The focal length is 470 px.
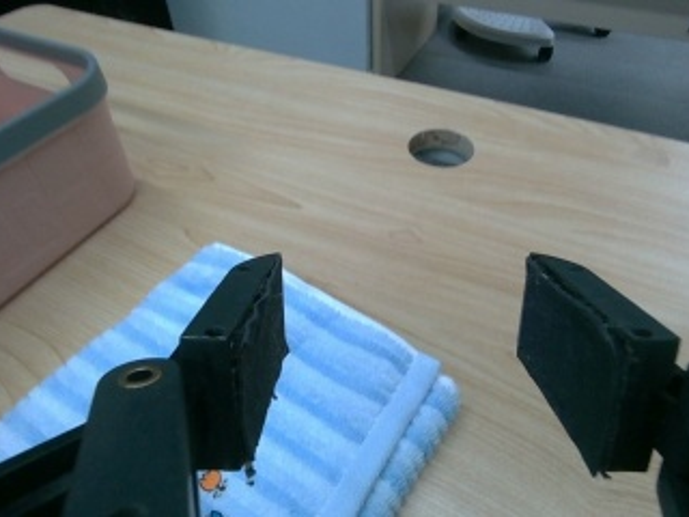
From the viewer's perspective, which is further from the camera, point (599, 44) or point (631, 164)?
point (599, 44)

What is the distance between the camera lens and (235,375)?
0.233ft

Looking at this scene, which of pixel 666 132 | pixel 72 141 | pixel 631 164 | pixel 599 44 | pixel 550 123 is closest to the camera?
pixel 72 141

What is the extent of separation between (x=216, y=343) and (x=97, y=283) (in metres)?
0.239

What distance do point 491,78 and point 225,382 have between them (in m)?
1.691

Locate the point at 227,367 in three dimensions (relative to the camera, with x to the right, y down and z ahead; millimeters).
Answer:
(-17, 16, 70)

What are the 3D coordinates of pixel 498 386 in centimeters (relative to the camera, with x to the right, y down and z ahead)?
(7.3, 6.1, 21.8)

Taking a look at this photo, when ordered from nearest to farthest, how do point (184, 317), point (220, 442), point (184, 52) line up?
point (220, 442), point (184, 317), point (184, 52)

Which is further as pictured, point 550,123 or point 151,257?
point 550,123

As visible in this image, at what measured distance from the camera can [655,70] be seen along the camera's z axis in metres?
1.555

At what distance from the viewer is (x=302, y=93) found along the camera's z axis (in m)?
0.411

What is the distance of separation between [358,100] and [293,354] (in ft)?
0.841

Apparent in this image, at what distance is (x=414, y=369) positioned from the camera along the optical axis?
205mm

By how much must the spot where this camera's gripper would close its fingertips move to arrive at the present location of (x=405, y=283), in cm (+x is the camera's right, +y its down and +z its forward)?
(2.1, 0.8, 15.1)

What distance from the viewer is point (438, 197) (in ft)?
1.021

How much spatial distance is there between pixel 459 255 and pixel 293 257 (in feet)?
0.322

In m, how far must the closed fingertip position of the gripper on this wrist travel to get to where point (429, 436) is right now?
0.105

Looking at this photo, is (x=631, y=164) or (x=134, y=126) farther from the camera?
(x=134, y=126)

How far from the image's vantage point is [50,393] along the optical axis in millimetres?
206

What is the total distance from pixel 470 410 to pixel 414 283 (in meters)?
0.078

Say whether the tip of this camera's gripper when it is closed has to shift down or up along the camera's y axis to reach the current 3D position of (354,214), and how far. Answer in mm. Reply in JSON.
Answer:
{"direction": "up", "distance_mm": 35}

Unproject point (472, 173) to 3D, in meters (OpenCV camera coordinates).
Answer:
(0.091, -0.060, 0.326)

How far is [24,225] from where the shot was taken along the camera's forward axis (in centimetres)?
25.5

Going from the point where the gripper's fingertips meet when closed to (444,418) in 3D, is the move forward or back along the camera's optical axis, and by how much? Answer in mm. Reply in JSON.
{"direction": "forward", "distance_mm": 85}

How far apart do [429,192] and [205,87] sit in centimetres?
24.0

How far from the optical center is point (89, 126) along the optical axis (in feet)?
0.871

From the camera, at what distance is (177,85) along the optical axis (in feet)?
1.409
